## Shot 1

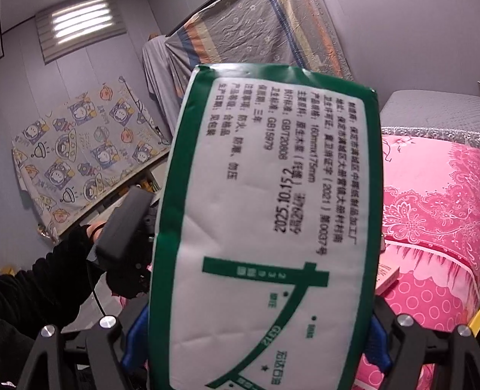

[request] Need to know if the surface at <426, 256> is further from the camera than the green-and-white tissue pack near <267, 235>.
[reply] Yes
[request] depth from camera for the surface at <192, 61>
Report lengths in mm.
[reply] 1905 millimeters
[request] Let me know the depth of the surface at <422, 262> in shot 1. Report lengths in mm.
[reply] 210 millimeters
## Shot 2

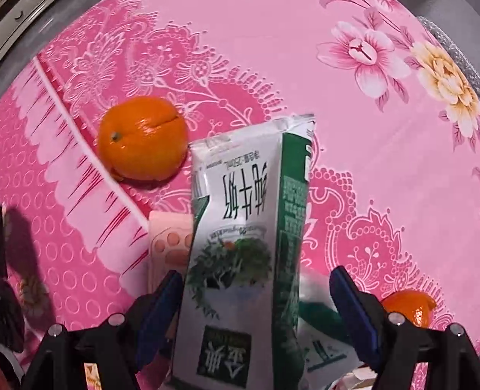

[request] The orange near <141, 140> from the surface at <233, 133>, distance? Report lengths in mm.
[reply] 55 millimeters
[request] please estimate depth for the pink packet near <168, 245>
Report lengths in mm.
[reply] 148 millimeters
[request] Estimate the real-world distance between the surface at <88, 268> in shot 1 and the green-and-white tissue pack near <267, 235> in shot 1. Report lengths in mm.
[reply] 340 millimeters
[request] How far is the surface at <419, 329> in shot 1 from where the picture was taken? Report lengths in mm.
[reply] 56 millimeters
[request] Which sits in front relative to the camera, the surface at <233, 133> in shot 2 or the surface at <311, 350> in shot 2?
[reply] The surface at <311, 350> in shot 2
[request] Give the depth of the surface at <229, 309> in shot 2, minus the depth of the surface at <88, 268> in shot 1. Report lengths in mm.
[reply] -200 millimeters
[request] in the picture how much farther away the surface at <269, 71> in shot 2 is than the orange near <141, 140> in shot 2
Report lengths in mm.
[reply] 38 millimeters
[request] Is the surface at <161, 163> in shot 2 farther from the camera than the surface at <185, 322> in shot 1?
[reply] Yes
